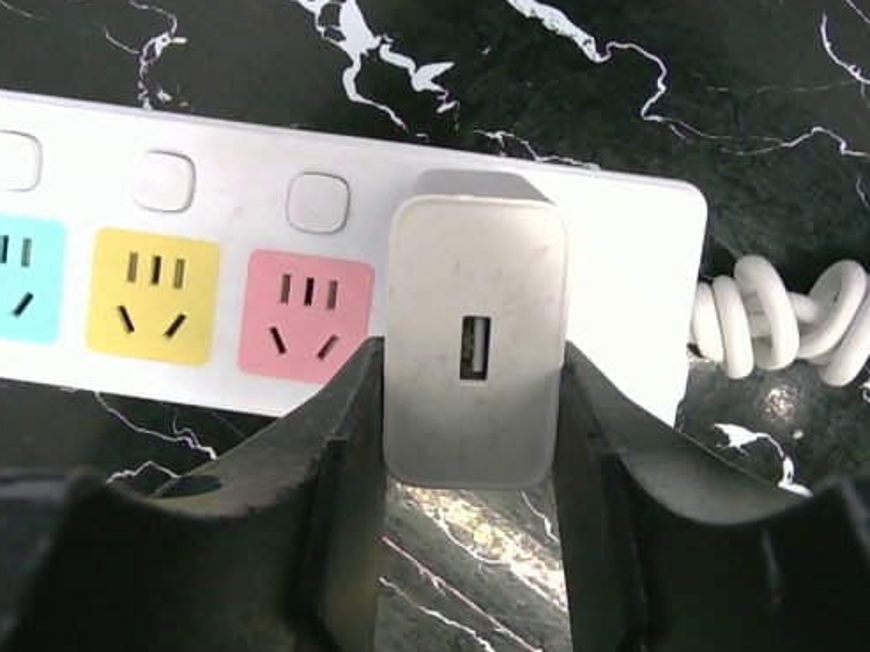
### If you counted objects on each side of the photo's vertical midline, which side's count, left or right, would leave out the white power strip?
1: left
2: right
2

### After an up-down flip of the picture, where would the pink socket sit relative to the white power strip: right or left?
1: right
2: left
1

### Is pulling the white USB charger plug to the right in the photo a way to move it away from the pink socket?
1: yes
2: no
1

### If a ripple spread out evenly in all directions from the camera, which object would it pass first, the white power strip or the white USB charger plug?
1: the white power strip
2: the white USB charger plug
2

